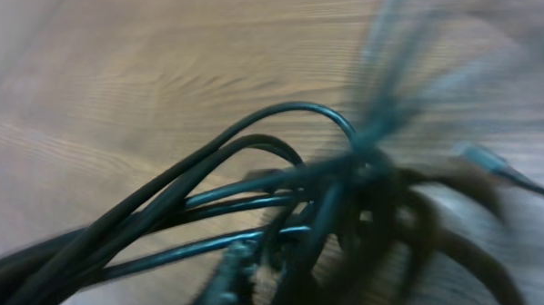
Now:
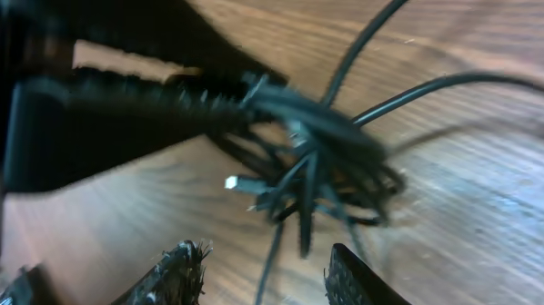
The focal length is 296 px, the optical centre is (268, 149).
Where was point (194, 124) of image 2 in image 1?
moved
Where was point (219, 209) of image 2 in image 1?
out of view
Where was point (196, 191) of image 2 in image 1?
out of view
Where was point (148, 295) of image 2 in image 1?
on the gripper
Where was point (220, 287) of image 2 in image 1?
out of view
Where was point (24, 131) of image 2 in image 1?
moved
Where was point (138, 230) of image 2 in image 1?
out of view
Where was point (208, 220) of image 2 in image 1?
out of view
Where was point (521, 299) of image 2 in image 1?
out of view
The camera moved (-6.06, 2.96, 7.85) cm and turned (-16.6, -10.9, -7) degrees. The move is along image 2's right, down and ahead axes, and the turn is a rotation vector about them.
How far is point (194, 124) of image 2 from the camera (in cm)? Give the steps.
Match in image 1: it moved, so can't triangulate
Depth ≈ 7.2 cm
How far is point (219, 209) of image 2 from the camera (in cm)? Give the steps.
Match in image 1: out of view, so can't triangulate
Depth ≈ 23.8 cm
